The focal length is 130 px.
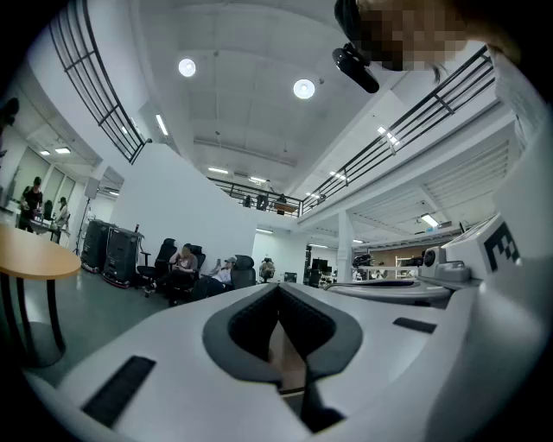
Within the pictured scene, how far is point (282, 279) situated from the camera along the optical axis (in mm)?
5407

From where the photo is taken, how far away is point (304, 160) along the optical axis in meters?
5.712

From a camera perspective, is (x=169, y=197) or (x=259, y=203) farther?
(x=259, y=203)

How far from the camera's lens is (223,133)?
210.36 inches

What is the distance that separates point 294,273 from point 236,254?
3723 millimetres

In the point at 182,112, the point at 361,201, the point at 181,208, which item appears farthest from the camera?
the point at 182,112

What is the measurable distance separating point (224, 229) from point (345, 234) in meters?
2.648

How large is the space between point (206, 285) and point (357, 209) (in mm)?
3213

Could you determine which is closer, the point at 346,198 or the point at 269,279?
the point at 346,198

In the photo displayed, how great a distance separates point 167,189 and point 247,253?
2537mm

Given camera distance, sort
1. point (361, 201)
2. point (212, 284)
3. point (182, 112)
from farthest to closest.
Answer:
point (182, 112), point (361, 201), point (212, 284)

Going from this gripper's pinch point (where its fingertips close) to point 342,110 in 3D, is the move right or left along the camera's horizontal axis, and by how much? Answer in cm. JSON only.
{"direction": "right", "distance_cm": 205.8}

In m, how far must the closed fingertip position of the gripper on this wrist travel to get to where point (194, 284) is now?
2.150

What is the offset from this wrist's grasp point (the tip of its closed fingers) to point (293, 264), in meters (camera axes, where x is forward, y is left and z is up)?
(5.643, -0.749, -1.996)

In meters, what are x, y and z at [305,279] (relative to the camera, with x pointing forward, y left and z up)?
(5.937, -1.392, -2.894)

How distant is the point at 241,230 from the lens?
296.4 centimetres

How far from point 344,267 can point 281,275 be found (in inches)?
142.21

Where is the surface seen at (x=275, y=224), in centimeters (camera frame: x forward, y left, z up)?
(505.2, 6.1, -16.0)

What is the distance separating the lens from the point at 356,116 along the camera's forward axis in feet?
8.997

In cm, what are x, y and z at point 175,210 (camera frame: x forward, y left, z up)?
(256.8, 232.7, 22.5)

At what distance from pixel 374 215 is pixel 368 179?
171.0cm

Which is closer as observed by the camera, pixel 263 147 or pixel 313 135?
pixel 313 135

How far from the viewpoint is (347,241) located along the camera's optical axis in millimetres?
2492

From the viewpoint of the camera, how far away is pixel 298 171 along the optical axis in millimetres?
6336

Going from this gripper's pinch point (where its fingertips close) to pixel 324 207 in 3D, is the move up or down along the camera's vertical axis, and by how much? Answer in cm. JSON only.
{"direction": "up", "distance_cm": 38.7}

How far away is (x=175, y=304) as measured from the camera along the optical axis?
160.6cm

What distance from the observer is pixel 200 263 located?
2.333 meters
